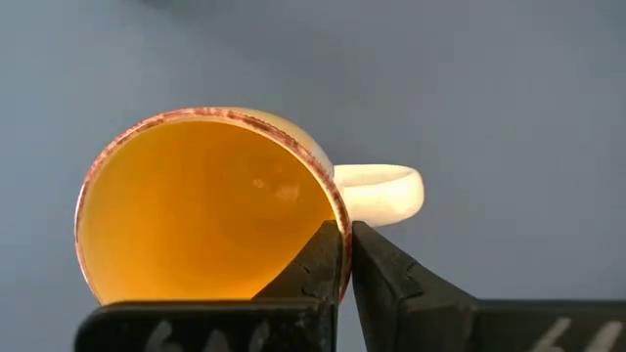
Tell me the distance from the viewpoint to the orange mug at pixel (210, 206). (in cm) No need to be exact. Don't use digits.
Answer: Fifteen centimetres
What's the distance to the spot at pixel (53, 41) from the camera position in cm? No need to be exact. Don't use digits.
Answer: Nineteen centimetres
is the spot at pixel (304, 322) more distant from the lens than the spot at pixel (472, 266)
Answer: Nope
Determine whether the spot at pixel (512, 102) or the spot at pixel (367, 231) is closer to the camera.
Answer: The spot at pixel (367, 231)
